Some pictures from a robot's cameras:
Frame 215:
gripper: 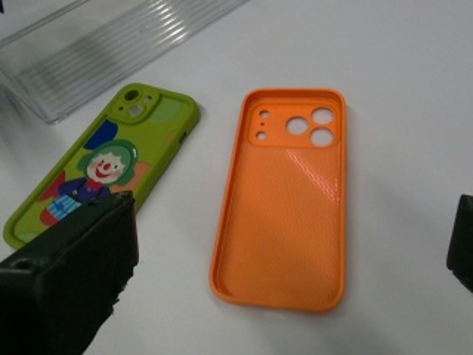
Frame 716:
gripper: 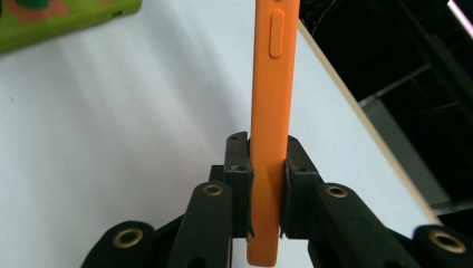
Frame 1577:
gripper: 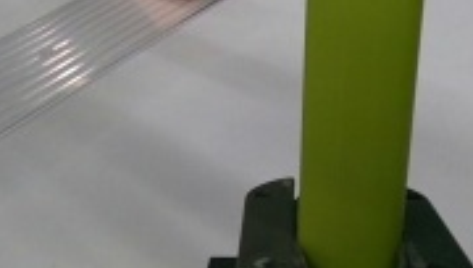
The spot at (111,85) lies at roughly 315 millimetres from the camera.
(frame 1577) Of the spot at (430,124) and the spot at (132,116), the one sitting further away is the spot at (132,116).
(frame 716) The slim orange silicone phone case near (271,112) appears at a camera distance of 78 millimetres.
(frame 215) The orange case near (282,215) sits 197 millimetres from the camera.
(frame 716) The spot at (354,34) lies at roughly 1324 millimetres from the camera.
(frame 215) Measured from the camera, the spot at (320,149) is 214 millimetres away.
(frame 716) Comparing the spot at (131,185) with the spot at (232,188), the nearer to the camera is the spot at (232,188).
